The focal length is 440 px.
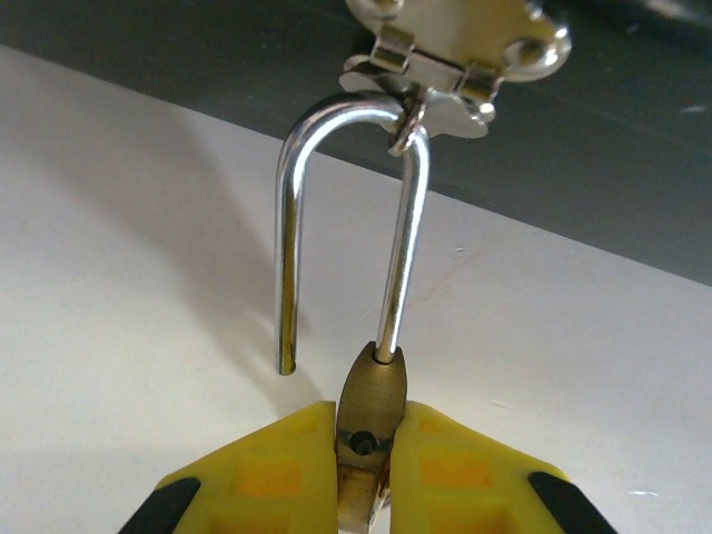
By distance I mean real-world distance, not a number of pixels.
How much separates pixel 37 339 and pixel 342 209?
0.288 feet

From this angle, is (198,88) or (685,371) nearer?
(198,88)

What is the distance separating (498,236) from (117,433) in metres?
0.12

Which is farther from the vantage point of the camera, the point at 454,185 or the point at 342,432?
the point at 454,185

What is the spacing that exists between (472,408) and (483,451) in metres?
0.05

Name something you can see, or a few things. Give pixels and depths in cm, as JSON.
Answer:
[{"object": "padlock", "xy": [374, 384], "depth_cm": 8.6}]

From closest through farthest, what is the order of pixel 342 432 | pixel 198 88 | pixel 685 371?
pixel 342 432 < pixel 198 88 < pixel 685 371

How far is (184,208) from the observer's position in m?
0.12

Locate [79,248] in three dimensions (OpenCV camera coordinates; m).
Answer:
(-0.074, -0.005, 0.115)

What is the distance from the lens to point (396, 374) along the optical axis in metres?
0.09

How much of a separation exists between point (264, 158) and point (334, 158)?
0.063 feet

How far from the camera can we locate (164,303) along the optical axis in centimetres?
11.6

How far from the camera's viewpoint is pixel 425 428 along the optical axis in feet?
0.26

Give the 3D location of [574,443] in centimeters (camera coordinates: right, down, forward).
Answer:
(6.2, 5.0, 12.3)

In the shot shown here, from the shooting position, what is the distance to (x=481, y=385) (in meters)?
0.12

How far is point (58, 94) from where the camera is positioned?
11.6 cm

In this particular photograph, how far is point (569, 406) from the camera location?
0.12 meters

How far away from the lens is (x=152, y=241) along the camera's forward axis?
11.7cm
